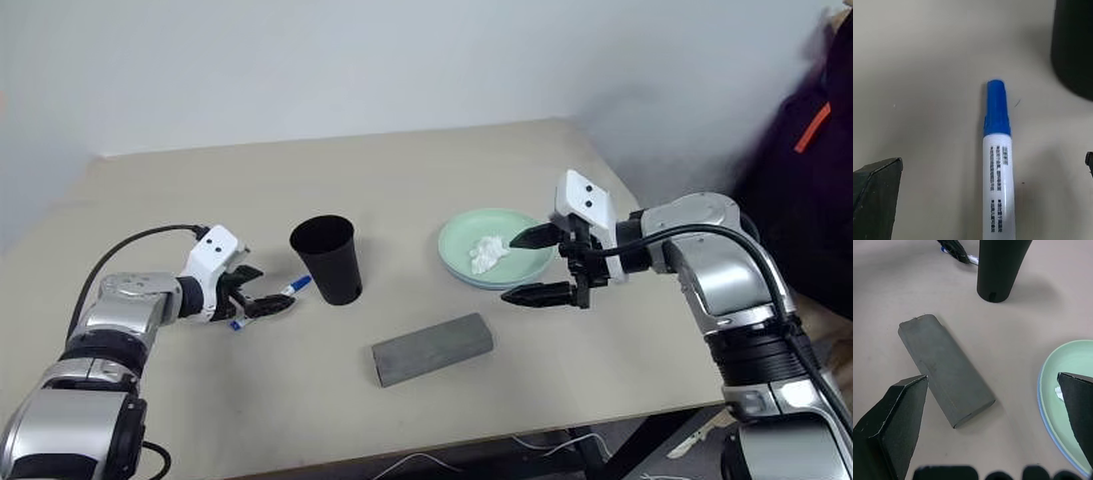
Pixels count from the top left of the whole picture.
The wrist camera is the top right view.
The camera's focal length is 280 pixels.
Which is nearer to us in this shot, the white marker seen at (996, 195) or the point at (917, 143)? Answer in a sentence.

Of the white marker seen at (996, 195) and the point at (917, 143), the shallower in depth is the white marker seen at (996, 195).

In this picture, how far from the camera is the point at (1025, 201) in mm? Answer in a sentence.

The z-distance from the camera to the point at (1025, 201) is 114 mm.

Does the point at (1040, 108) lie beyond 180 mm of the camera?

no

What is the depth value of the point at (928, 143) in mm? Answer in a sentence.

The point at (928, 143) is at a depth of 137 mm.

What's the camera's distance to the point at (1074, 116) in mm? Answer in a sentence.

The camera's distance to the point at (1074, 116) comes out to 132 mm.

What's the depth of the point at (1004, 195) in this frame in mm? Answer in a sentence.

Relative to the camera, the point at (1004, 195) sits at a depth of 103 mm.

